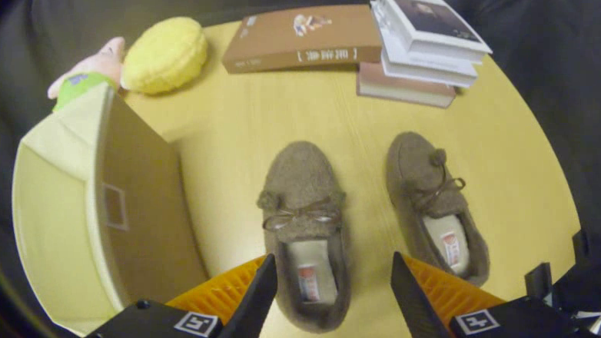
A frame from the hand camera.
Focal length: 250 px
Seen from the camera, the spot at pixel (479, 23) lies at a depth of 58.3 cm.
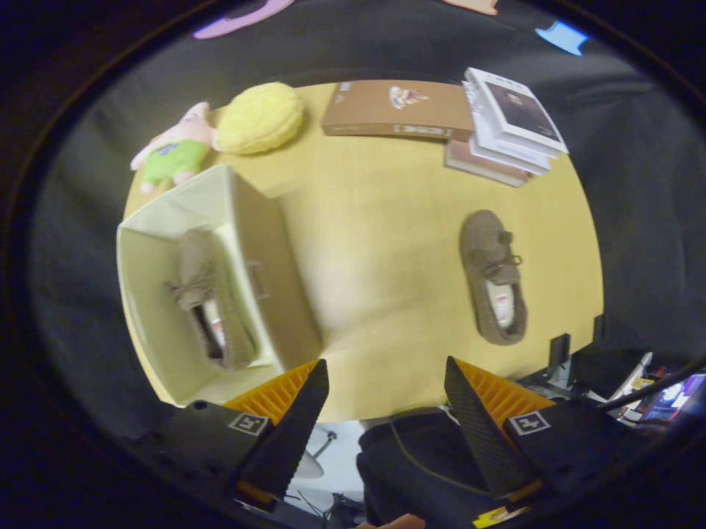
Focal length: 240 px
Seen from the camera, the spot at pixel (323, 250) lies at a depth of 36.7 cm.
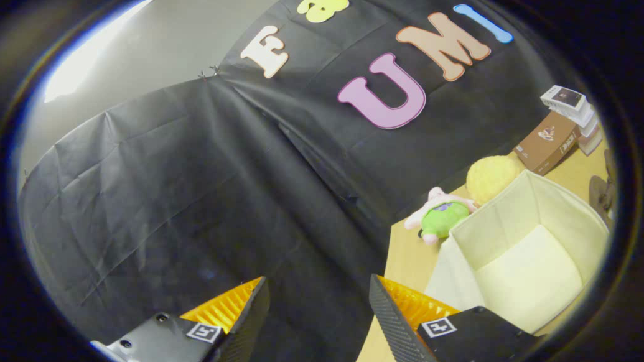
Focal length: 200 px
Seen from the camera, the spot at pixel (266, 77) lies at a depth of 90.7 cm.
